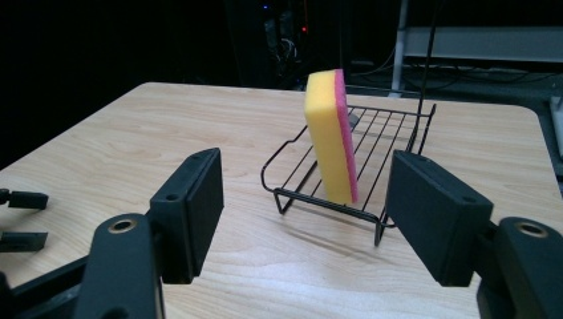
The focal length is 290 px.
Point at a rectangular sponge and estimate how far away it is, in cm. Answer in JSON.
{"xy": [325, 93], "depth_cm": 22.9}
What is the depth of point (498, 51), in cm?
132.2
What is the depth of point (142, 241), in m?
0.061
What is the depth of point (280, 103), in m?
0.533
